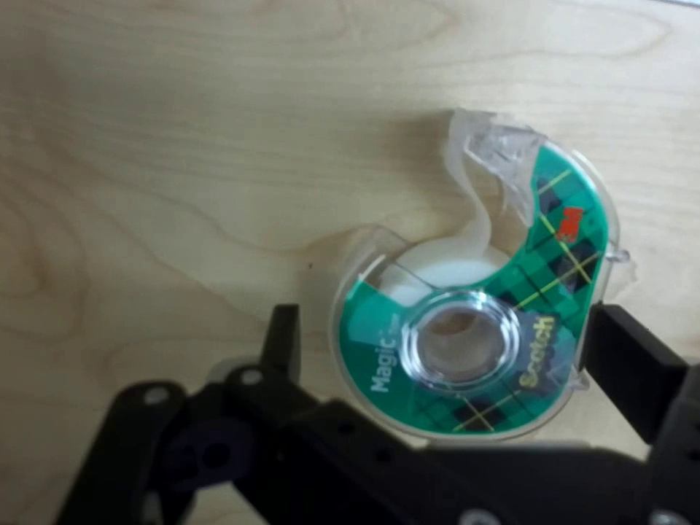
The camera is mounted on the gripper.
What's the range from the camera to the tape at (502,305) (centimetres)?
15.0
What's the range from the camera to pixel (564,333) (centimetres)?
15.3
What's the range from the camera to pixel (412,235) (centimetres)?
16.3
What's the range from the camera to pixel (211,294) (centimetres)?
17.2
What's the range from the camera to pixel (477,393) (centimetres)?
15.8
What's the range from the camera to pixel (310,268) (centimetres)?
16.8
